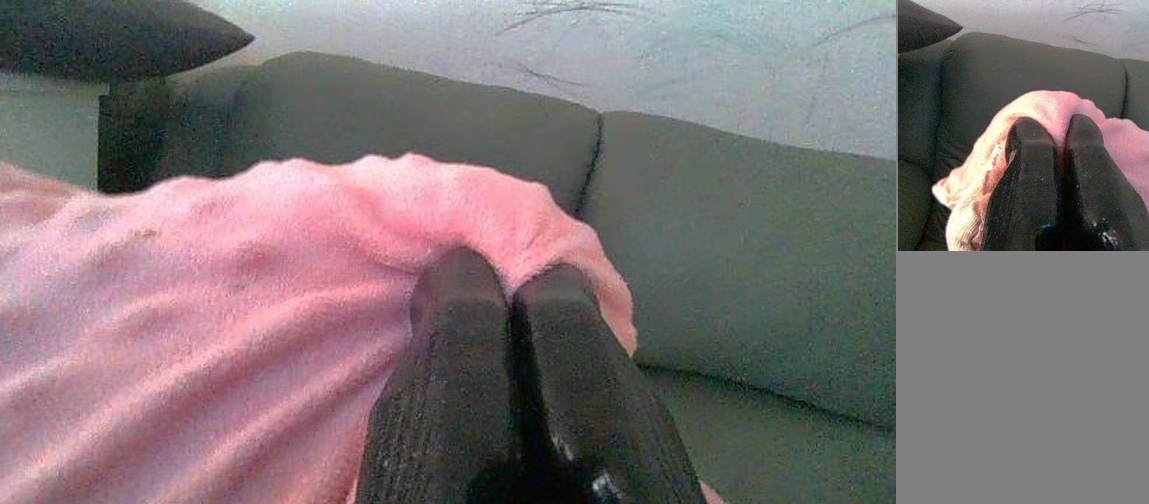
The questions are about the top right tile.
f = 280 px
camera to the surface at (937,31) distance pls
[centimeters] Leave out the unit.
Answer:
69.2
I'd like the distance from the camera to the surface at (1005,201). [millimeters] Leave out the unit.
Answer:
62
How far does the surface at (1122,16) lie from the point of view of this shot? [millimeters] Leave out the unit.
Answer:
985
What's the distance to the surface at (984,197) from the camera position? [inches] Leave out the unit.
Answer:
3.9
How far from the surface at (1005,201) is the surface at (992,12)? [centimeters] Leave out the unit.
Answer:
100.7
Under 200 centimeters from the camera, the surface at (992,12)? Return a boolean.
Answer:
True
